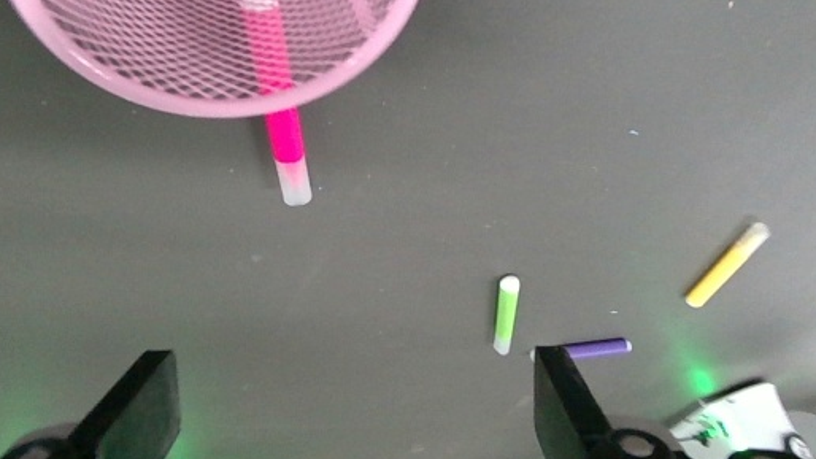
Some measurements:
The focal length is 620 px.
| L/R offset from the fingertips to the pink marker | Left by 1.2in. |
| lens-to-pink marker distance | 7.3in. |
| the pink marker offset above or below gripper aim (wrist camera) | Up by 4.2in. |
